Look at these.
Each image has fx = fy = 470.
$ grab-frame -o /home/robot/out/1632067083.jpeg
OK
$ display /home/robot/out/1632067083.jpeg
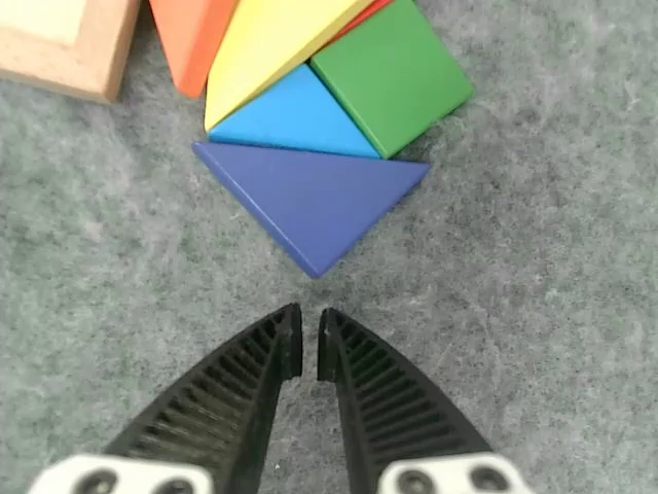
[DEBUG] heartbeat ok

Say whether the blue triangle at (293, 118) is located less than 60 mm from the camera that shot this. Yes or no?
No
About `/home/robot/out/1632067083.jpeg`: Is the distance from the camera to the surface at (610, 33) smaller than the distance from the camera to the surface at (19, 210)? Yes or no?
No
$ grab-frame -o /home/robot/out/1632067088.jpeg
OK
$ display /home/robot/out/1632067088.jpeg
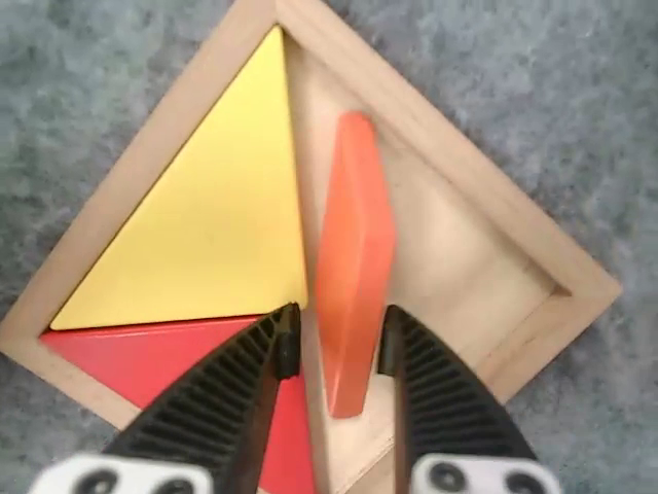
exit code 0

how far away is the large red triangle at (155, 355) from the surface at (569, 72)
Around 134 mm
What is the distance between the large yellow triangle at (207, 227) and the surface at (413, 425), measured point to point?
Around 71 mm
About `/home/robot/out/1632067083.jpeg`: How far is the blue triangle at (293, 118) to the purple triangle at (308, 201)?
Around 23 mm
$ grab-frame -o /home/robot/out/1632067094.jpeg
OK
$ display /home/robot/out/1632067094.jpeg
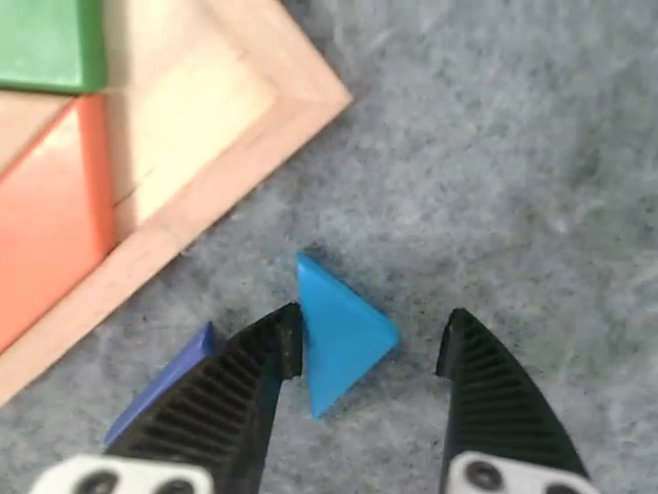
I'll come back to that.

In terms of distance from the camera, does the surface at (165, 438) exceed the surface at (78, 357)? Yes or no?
No
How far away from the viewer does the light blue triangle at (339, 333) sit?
Around 119 mm
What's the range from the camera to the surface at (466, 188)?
Around 114 mm
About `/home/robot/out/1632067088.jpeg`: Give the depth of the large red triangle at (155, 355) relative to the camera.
Around 132 mm
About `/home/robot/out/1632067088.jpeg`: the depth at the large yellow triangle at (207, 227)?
Around 124 mm
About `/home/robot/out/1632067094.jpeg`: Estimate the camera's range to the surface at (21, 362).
Around 115 mm
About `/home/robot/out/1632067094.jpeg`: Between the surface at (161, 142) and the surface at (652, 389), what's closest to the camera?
The surface at (161, 142)
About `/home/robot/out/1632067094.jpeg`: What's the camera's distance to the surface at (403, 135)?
Around 108 mm
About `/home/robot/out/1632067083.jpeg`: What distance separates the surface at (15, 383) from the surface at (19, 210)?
Around 44 mm
